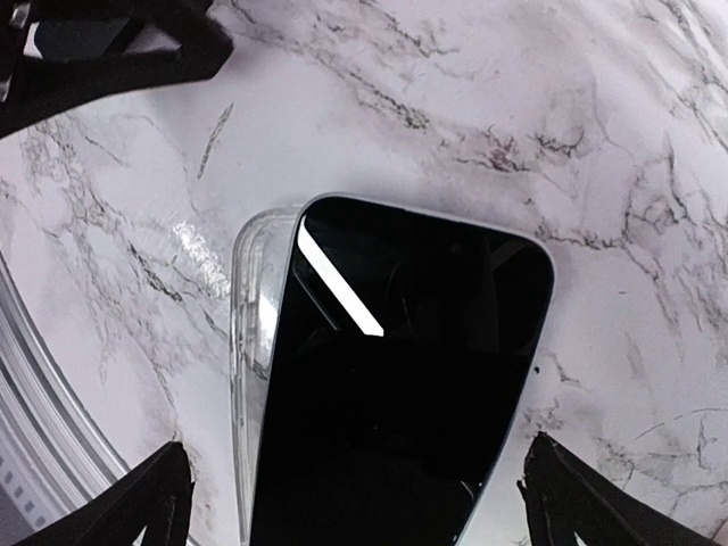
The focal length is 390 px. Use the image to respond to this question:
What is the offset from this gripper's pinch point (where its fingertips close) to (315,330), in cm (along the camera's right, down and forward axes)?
(-1.2, -3.5, 1.3)

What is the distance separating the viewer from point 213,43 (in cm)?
9.1

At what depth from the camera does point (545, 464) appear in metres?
0.083

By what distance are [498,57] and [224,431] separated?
0.164 meters

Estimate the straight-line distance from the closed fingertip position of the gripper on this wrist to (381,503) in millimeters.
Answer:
33

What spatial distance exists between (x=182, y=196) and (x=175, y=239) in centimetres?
1.5

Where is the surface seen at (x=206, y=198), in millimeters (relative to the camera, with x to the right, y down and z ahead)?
(-51, -25, 127)

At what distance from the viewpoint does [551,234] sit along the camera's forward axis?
0.380ft

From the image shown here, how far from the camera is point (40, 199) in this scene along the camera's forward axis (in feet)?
0.444

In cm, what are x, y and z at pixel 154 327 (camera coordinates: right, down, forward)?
(-7.4, 2.1, 13.1)

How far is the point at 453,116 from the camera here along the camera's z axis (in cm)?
11.8

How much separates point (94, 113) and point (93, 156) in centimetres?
2.0

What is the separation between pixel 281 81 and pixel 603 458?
0.181 m

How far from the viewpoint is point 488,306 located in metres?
0.098

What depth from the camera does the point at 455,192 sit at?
0.389 feet

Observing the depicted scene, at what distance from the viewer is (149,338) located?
0.131m

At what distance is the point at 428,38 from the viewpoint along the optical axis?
0.117 metres

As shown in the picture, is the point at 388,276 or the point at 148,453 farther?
the point at 148,453

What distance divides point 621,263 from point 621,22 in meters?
0.097

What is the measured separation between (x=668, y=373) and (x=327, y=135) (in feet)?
0.501

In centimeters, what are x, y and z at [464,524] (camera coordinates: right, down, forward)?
(3.9, 9.0, 11.5)

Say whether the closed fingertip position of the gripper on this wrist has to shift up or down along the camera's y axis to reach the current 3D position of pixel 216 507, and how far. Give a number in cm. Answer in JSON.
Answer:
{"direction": "down", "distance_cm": 4.4}

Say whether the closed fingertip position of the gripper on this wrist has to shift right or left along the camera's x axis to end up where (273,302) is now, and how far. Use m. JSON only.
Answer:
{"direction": "left", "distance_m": 0.028}

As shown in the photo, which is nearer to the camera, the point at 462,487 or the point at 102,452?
the point at 462,487

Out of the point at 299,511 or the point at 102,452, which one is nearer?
the point at 299,511
